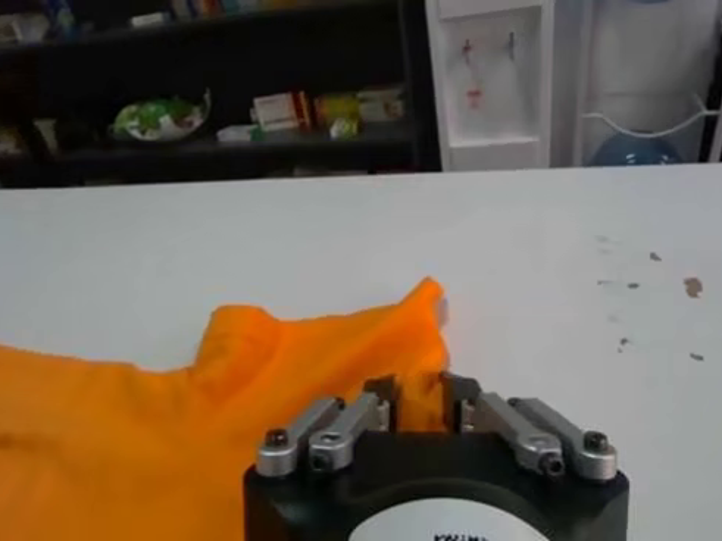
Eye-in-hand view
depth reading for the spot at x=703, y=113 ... 1.22 meters.
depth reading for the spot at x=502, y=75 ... 1.21 meters.
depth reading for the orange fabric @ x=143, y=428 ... 0.24 meters.
